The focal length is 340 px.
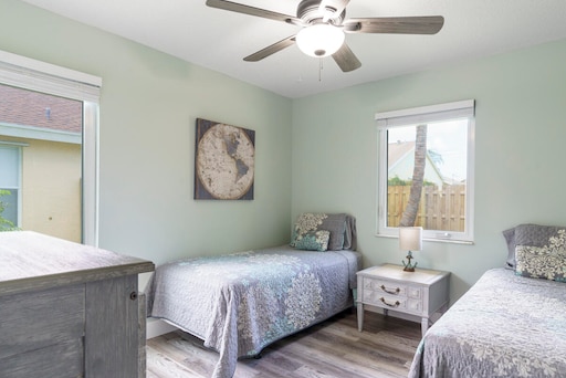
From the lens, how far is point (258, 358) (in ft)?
8.25

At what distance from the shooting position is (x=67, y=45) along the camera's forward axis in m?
2.45

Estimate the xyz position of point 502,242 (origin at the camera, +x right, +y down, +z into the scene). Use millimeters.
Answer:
(1856, 456, 2889)

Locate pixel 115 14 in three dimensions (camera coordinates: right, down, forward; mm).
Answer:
(-1154, -1198, 2405)

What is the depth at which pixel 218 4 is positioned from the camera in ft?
5.69

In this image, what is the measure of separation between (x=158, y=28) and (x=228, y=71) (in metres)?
0.93

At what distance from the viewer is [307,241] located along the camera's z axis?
3.65 meters

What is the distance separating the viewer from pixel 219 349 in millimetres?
2202

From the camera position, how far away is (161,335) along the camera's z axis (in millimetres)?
2889

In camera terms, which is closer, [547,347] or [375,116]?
[547,347]

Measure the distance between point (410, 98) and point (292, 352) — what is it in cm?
258

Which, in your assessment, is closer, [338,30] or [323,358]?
[338,30]

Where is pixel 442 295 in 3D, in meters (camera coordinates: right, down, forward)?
(1.41, 0.94, 2.99)

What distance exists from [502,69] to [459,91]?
1.15 feet

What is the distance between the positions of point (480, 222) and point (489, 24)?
5.16 ft

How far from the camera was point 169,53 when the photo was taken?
9.90 feet

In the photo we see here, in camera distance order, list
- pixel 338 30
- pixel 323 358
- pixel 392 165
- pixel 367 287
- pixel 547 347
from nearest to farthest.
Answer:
pixel 547 347, pixel 338 30, pixel 323 358, pixel 367 287, pixel 392 165

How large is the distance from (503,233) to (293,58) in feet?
7.64

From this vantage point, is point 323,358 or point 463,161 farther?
point 463,161

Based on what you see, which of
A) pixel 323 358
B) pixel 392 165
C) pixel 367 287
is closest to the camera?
pixel 323 358

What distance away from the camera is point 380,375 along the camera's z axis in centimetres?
228

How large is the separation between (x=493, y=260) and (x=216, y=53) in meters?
2.97

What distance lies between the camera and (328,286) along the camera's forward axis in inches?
122
